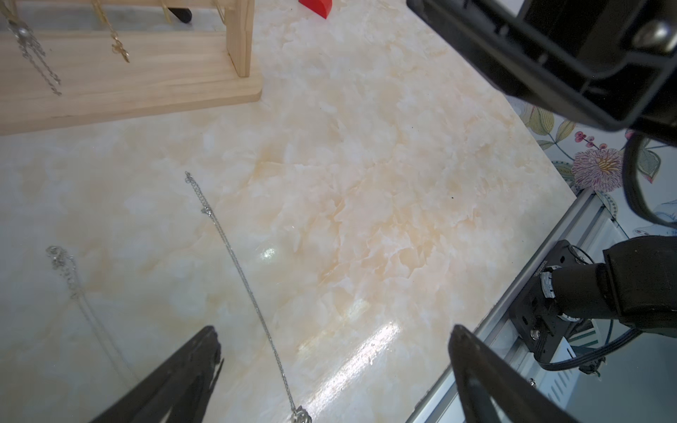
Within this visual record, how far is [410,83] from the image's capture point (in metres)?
0.398

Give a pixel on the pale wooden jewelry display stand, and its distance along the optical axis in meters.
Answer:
(128, 84), 0.219 meters

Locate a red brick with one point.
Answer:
(315, 7)

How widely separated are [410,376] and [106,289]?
0.271 m

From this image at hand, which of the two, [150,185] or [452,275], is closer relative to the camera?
[150,185]

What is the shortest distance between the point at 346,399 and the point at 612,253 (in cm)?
33.6

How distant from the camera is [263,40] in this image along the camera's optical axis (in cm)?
31.1

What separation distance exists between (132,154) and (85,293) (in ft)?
0.361

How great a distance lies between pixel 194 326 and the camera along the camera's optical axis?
7.36 inches

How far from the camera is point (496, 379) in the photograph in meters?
0.069

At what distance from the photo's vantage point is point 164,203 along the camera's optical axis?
0.681ft

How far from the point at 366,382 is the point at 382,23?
0.507 m

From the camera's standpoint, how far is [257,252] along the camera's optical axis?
22.2cm

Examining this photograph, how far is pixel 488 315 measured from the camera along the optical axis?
295 mm

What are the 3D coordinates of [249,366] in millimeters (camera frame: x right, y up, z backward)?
(-69, -121, -191)

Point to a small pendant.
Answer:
[300, 417]

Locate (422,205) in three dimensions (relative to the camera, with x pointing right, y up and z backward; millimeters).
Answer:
(117, 0, -316)

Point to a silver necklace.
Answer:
(235, 263)

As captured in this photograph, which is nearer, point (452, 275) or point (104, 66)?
point (104, 66)

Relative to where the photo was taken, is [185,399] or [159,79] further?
[159,79]

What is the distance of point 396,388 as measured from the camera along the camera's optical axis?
226 millimetres
